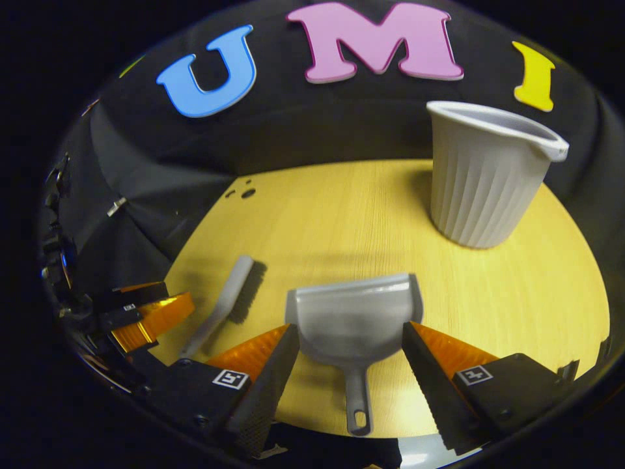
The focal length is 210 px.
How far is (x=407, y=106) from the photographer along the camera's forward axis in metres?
0.243

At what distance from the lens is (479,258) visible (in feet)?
0.660

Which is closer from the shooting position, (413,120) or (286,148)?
(413,120)

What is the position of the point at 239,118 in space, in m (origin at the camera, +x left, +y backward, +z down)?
(0.138, -0.301, -0.231)

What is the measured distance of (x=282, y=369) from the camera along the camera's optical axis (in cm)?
9.6

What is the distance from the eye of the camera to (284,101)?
271 mm

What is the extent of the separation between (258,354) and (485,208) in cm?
24.2

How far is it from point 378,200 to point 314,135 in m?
0.174

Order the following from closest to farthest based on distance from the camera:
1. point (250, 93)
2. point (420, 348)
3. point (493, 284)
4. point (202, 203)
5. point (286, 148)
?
point (420, 348), point (493, 284), point (250, 93), point (286, 148), point (202, 203)

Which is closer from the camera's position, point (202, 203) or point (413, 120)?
point (413, 120)

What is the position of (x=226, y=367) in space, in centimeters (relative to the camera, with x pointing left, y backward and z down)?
(4.7, -7.9, 7.4)

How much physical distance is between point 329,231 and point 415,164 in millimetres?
243

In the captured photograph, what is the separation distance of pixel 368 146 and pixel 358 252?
0.226 metres

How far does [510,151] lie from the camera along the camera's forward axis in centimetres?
9.7

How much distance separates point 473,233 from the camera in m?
0.188

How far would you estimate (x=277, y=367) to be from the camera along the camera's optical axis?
8.9cm

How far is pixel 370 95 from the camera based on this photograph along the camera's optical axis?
0.240 m

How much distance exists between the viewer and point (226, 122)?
307mm

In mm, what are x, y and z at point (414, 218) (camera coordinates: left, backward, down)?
(-148, -278, -28)

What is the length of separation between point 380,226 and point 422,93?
25.1cm

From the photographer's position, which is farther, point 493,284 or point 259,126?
point 259,126

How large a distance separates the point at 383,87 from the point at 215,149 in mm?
338

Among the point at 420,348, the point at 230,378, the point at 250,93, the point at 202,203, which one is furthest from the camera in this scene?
the point at 202,203
